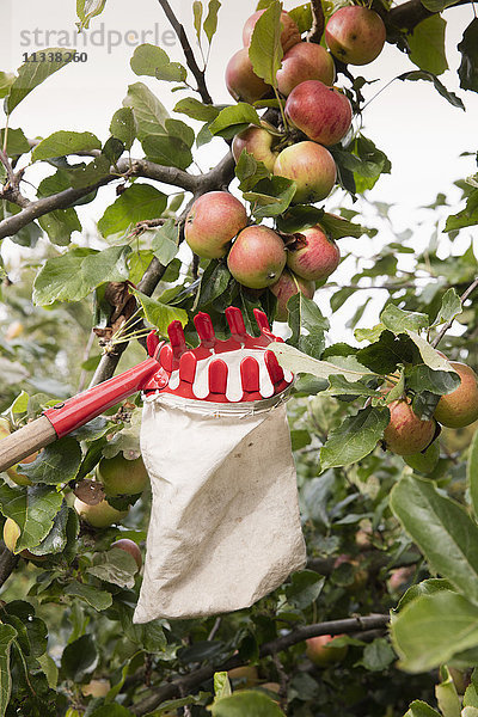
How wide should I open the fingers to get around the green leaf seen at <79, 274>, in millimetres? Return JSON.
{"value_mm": 49}
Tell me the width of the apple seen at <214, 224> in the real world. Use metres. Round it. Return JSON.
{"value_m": 0.07}
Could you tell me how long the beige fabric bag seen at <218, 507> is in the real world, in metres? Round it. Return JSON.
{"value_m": 0.20}
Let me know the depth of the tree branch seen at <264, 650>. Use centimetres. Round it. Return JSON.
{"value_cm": 133}
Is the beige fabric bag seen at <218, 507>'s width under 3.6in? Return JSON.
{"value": false}
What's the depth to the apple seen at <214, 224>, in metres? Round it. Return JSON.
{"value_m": 1.00}
